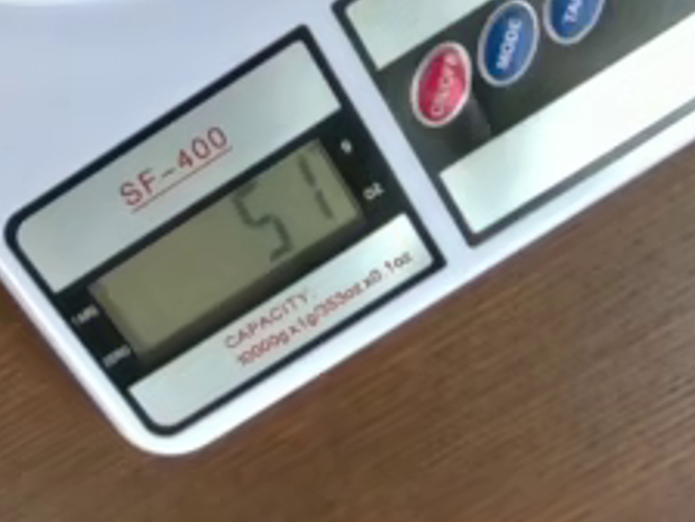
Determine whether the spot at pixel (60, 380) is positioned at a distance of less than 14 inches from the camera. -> Yes
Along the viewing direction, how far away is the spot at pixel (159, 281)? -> 7.6 inches
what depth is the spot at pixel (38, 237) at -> 7.3 inches
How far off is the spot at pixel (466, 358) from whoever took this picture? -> 8.9 inches
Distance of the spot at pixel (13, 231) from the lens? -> 7.2 inches
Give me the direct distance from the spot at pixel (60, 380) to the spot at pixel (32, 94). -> 2.7 inches
